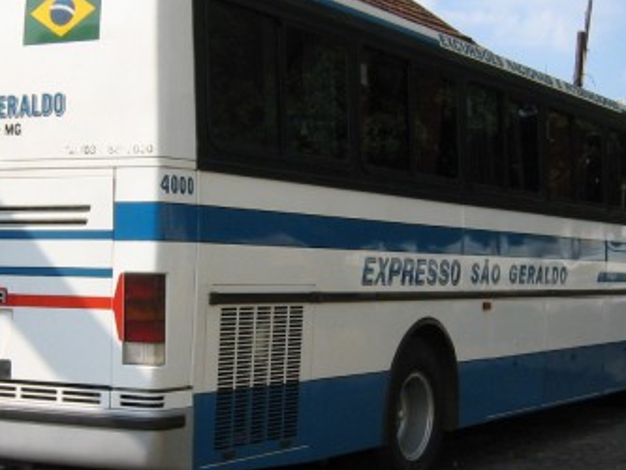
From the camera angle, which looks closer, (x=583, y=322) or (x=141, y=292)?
(x=141, y=292)

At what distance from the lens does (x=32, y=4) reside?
21.5 feet

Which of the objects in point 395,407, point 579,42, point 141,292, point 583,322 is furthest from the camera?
point 579,42

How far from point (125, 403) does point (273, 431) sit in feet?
3.61

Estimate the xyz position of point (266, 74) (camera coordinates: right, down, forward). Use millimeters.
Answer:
(-270, -916, 6869)

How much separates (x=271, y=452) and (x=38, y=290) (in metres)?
1.63

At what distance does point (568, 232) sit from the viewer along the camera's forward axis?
1085 centimetres

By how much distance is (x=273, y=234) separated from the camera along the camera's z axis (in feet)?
22.4

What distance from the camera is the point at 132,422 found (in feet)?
19.8

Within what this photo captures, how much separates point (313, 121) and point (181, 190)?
1.32 metres

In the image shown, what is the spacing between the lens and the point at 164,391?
6092 mm

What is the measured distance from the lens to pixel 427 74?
8.54m

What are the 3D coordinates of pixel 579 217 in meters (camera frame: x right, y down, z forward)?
(2.44, -0.16, 11.10)

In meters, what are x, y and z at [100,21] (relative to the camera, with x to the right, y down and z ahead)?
(-1.12, -1.13, 6.33)

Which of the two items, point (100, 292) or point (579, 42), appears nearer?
point (100, 292)

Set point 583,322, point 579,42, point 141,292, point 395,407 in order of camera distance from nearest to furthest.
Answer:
point 141,292 < point 395,407 < point 583,322 < point 579,42

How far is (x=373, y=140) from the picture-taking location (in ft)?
25.6

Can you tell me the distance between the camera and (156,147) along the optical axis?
610cm

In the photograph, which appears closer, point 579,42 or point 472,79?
point 472,79

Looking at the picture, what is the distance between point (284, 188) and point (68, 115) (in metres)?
1.34

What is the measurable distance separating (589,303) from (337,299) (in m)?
4.74

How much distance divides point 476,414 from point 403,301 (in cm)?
157

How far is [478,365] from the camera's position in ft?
30.2
